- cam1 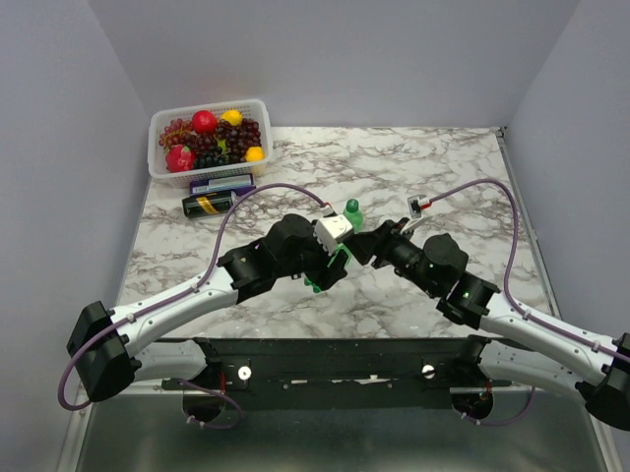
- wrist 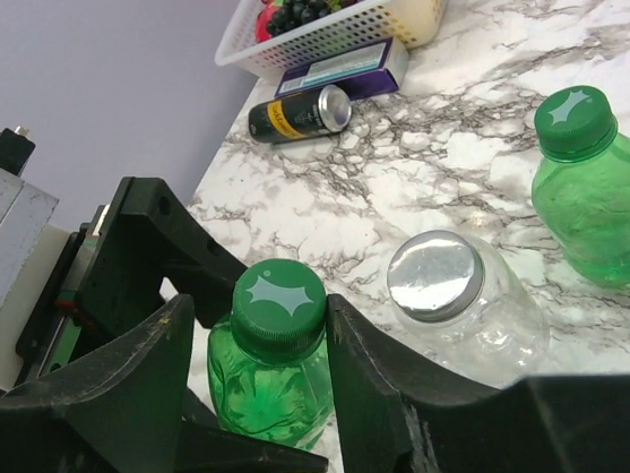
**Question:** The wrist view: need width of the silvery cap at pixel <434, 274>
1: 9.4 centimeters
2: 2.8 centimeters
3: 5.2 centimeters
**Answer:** 3: 5.2 centimeters

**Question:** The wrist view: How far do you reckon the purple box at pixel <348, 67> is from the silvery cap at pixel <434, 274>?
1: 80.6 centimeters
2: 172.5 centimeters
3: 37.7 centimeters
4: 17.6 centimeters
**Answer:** 3: 37.7 centimeters

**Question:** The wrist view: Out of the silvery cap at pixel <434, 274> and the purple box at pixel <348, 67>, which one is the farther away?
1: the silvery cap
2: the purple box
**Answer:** 2: the purple box

